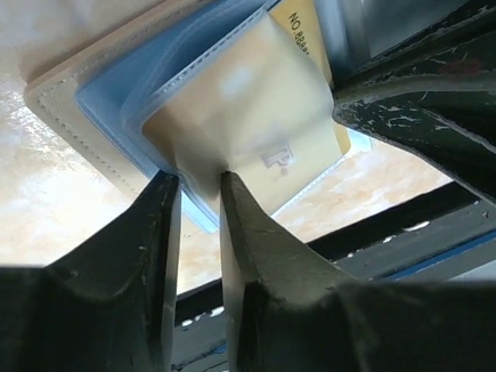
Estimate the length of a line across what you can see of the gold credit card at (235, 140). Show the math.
Actual size ≈ 5.3 cm
Edges: (185, 181), (327, 65)
Apparent size = √((327 − 185)² + (181 − 65)²) = 183 px
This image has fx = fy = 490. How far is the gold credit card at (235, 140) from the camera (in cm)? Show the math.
Depth = focal length × actual size ÷ apparent size = 490 × 5.3 ÷ 183 = 14.2 cm
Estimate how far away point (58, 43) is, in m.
0.118
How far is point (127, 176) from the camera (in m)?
0.166
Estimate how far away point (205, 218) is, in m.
0.177
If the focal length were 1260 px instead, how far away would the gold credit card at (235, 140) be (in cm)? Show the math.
Depth = focal length × actual size ÷ apparent size = 1260 × 5.3 ÷ 183 = 36.5 cm
